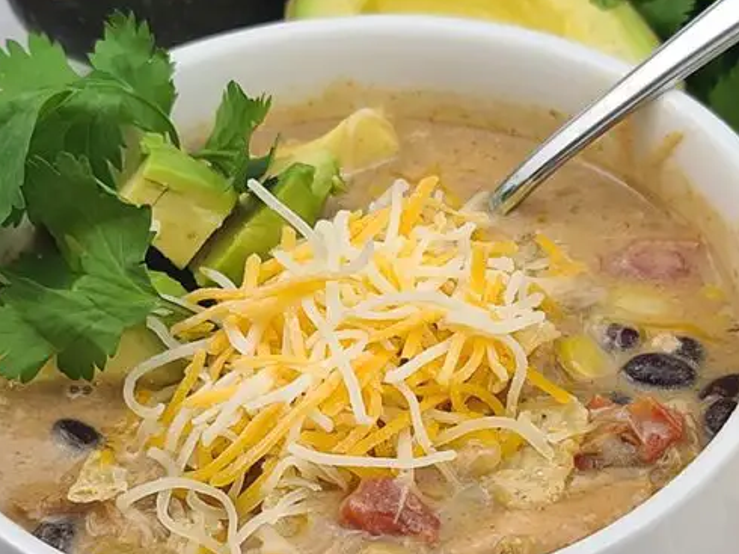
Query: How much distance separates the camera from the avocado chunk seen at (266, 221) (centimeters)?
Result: About 36.6 centimeters.
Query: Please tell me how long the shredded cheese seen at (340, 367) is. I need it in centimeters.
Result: Roughly 6.5 centimeters at its longest.
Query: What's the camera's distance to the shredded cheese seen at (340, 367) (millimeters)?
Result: Looks like 337 millimeters.
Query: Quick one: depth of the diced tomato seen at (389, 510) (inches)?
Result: Its depth is about 13.2 inches.
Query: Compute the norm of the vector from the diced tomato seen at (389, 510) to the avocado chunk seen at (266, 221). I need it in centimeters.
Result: approx 5.2 centimeters
